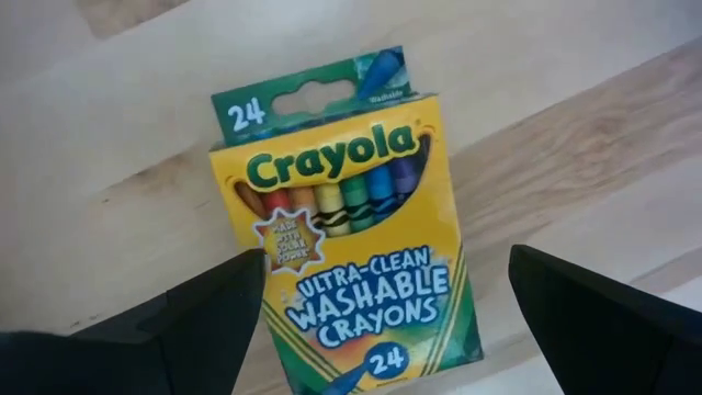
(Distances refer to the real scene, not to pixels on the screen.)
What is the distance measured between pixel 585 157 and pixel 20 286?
0.235 meters

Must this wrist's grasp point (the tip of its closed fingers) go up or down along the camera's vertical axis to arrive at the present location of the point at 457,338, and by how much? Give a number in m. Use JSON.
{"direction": "down", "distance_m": 0.030}

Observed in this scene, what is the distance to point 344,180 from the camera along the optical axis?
0.355ft

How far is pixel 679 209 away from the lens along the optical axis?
163 millimetres

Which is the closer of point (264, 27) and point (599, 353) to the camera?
point (599, 353)

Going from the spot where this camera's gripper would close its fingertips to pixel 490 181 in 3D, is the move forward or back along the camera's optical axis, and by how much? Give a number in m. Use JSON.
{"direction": "forward", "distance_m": 0.040}

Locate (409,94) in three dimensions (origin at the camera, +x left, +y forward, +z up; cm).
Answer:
(-2.1, 13.2, 4.0)

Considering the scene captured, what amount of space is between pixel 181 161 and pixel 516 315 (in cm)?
16.0

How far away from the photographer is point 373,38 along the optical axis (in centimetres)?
13.1

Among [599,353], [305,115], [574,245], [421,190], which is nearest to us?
[599,353]

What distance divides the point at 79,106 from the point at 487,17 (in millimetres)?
153

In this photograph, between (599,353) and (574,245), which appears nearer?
(599,353)

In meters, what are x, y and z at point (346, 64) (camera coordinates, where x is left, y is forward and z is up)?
(0.003, 0.131, 0.050)

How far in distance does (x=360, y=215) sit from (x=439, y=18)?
0.269 ft

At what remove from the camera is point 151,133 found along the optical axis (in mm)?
130

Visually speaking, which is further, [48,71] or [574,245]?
[574,245]

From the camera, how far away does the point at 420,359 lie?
0.413 feet

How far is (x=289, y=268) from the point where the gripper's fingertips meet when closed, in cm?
3.1

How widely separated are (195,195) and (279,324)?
2.32 inches

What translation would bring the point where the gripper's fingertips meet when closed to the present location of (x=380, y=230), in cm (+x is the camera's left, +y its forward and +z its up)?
(0.2, 0.3, 1.0)

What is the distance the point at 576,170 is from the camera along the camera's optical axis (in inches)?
6.01

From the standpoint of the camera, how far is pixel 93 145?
128 millimetres

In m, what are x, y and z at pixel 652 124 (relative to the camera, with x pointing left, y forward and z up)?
(-0.129, 0.152, 0.033)

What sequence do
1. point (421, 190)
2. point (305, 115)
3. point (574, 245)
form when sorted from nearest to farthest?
point (421, 190)
point (305, 115)
point (574, 245)

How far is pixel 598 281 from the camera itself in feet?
0.265

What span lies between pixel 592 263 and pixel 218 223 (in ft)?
0.550

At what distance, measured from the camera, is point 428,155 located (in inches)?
4.29
